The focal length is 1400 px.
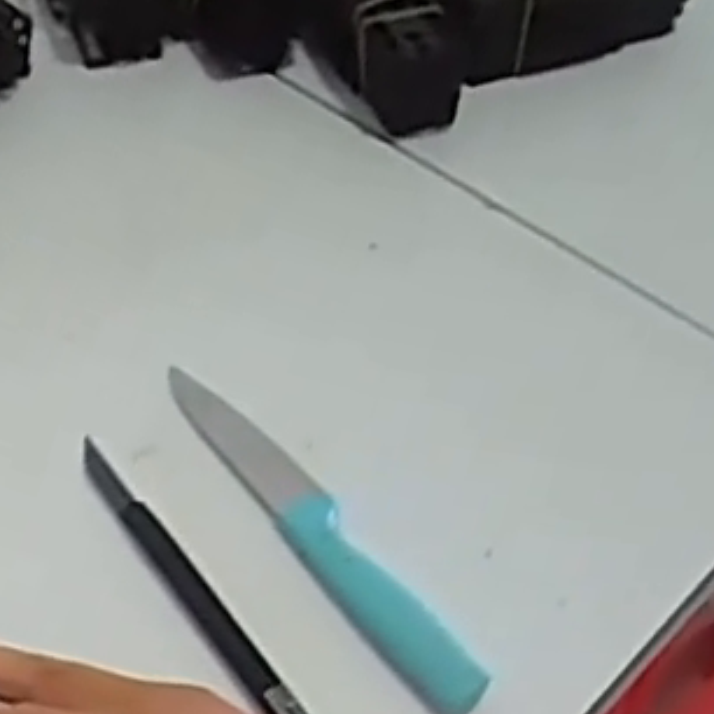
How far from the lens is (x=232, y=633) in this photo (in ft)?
1.56

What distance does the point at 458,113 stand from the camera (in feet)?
2.35

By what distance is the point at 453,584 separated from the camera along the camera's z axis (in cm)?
82.0

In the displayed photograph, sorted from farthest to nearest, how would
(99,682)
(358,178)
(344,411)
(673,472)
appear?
1. (673,472)
2. (344,411)
3. (358,178)
4. (99,682)

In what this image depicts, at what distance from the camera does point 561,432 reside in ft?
2.53

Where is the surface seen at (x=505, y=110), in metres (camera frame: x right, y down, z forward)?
(0.078, -0.128, 0.761)

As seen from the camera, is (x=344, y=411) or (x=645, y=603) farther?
(x=645, y=603)

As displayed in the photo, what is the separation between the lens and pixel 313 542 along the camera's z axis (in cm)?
50.4

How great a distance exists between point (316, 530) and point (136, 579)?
0.07 metres

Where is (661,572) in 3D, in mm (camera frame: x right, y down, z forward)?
(185, 131, 846)

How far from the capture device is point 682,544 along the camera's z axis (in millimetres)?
842

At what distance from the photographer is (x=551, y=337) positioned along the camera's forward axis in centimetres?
72.4

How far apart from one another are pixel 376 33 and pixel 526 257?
124 mm

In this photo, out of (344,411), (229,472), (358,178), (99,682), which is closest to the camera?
(99,682)

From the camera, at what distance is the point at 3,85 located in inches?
26.65

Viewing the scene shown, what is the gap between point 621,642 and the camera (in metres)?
0.87

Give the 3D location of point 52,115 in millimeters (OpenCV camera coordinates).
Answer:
(-143, -112, 675)

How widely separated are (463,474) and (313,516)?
27.8cm

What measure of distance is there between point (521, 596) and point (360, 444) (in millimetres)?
155

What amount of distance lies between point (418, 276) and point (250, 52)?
0.482ft

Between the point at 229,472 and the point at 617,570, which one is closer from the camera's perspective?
the point at 229,472

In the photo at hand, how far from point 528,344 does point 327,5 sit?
0.634ft

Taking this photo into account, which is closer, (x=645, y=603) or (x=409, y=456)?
(x=409, y=456)
